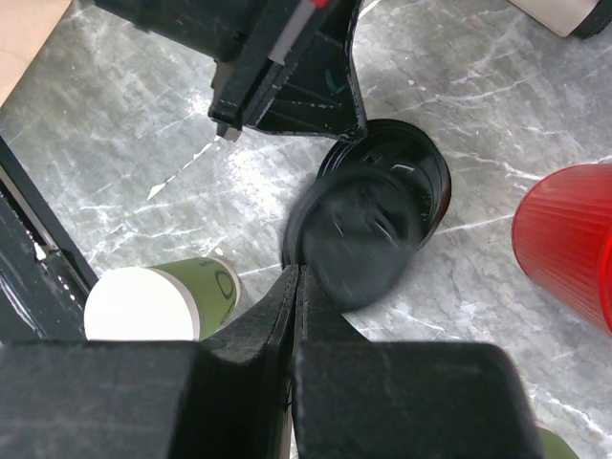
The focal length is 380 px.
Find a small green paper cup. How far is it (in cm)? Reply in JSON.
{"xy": [177, 300], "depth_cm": 25.2}
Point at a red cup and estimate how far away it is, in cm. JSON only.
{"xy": [561, 225], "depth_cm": 22.3}
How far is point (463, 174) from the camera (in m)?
0.305
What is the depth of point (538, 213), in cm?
26.2
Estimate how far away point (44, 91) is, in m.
0.380
